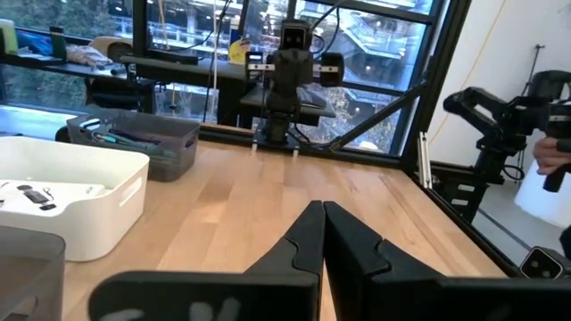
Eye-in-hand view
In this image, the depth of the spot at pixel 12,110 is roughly 292.2 cm.
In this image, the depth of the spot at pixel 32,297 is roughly 18.0 cm.
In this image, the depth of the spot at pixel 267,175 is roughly 60.5 cm.
